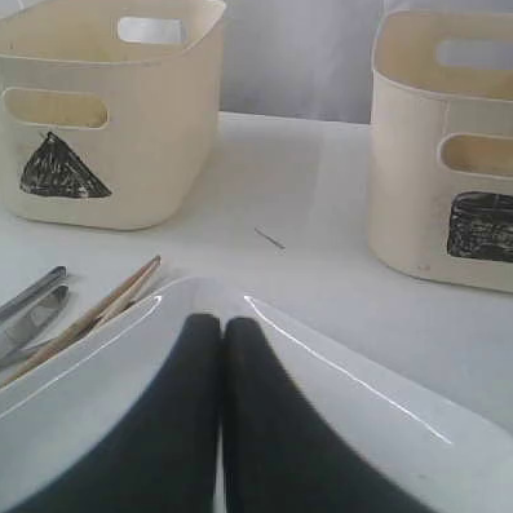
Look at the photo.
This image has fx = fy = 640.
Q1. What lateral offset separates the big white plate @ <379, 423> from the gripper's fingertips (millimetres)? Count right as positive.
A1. +86

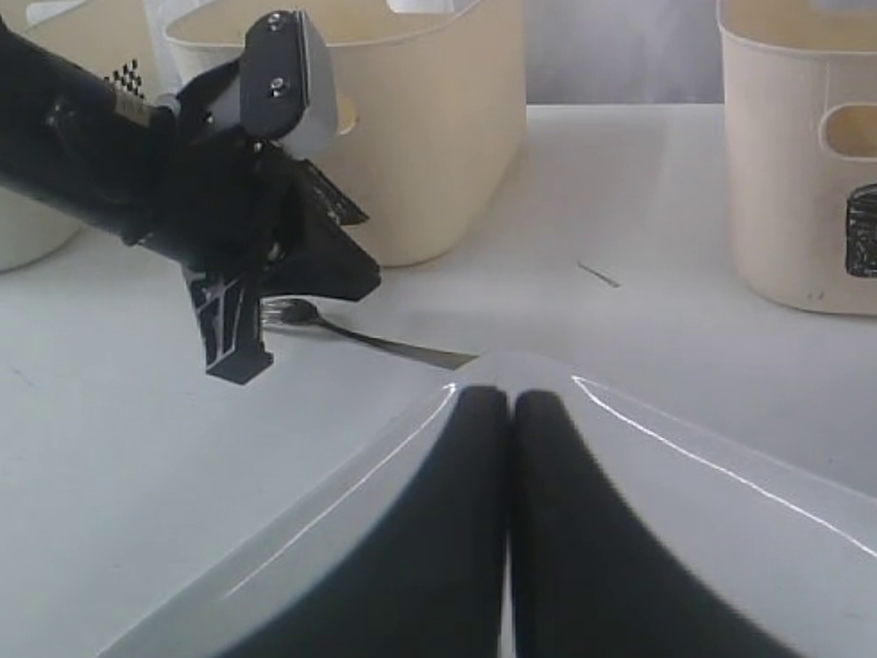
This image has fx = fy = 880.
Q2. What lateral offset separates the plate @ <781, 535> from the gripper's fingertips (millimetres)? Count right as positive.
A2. +108

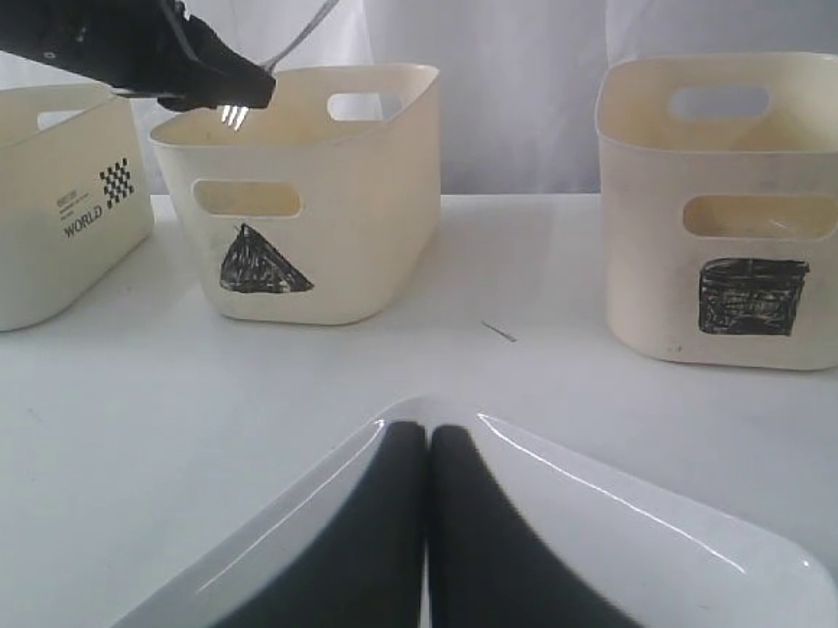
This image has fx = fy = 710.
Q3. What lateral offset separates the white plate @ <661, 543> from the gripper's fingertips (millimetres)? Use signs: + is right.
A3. +114

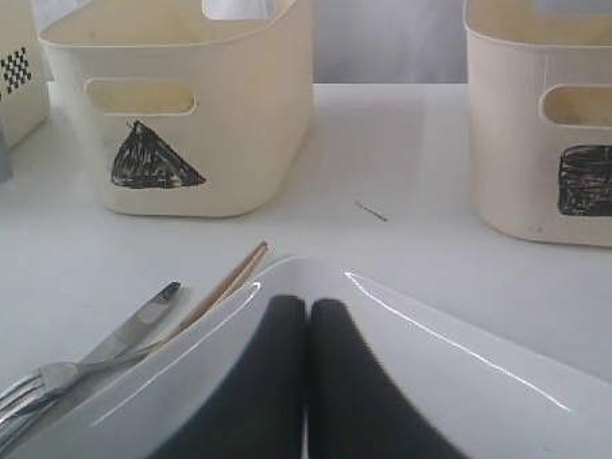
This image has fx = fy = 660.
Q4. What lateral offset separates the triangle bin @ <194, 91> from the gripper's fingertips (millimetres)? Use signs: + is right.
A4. -72

